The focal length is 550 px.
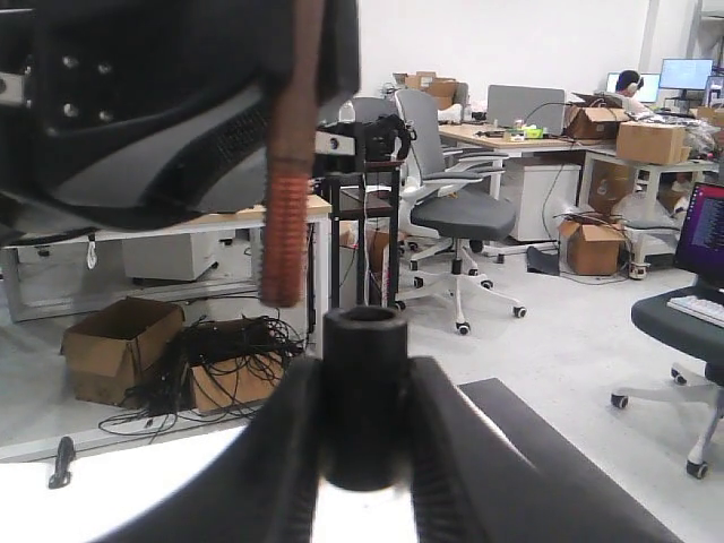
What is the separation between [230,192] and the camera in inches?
5.93

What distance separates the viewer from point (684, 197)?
350.3 centimetres

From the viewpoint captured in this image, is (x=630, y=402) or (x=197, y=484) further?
(x=630, y=402)

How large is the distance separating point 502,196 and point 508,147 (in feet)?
1.56

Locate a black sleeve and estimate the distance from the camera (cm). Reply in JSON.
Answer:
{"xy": [364, 339], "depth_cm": 10.1}

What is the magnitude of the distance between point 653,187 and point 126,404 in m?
2.93

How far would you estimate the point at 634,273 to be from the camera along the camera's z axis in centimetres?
327.4

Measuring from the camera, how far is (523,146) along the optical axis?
3416 mm

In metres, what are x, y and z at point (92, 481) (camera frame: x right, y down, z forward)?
(-0.305, 0.265, 0.629)

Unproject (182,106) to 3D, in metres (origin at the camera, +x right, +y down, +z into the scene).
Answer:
(-0.037, -0.028, 0.114)

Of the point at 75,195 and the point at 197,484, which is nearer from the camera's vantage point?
the point at 197,484

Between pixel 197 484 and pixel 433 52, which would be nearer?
pixel 197 484

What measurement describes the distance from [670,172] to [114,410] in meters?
3.29

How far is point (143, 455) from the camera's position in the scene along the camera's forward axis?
0.67m

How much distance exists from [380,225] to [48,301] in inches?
66.56

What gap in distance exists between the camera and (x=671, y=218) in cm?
343.0

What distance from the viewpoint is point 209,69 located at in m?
0.11

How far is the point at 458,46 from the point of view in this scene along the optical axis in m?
4.52
